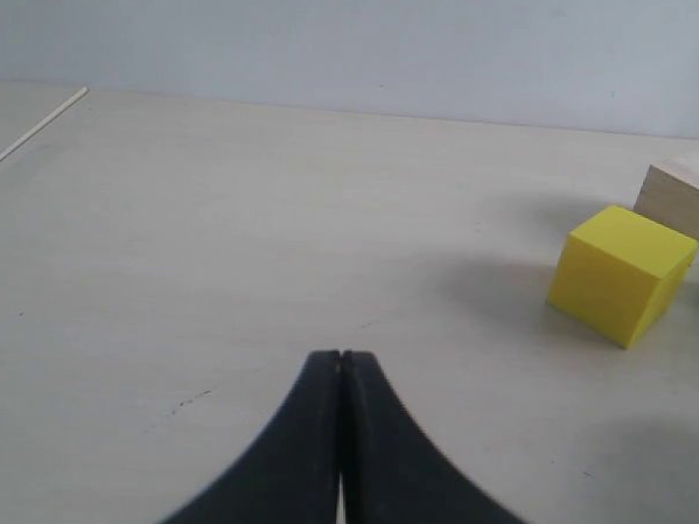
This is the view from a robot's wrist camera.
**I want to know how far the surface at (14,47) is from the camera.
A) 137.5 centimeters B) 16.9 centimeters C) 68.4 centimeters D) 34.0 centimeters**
C

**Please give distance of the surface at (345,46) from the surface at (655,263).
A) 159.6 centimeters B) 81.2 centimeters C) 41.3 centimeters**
C

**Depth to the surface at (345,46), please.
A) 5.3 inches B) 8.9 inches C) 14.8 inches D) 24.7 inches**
D

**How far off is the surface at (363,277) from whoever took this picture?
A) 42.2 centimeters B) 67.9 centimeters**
A

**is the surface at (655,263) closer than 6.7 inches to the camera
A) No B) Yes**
A

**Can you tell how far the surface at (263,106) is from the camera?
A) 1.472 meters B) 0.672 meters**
B

